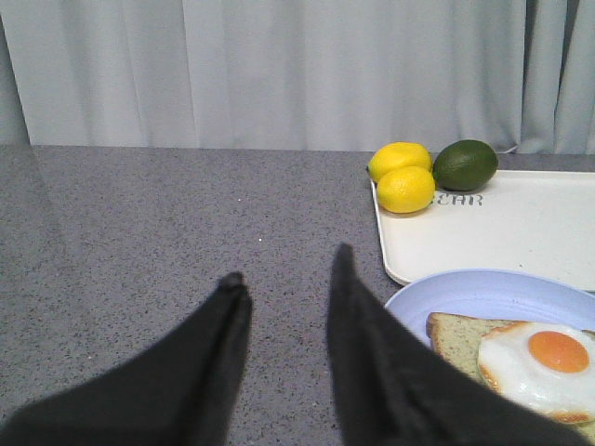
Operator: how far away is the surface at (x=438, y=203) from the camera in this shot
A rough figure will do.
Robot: around 60 centimeters
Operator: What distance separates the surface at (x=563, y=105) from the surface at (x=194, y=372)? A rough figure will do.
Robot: around 78 centimeters
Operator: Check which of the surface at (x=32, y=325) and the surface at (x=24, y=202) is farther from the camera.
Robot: the surface at (x=24, y=202)
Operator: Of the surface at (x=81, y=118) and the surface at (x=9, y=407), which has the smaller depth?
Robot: the surface at (x=9, y=407)
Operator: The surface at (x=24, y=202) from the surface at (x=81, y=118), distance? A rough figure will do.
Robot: around 21 centimeters
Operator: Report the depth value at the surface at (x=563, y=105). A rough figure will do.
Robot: around 71 centimeters
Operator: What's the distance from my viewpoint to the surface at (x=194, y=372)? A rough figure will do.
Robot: around 7 centimeters
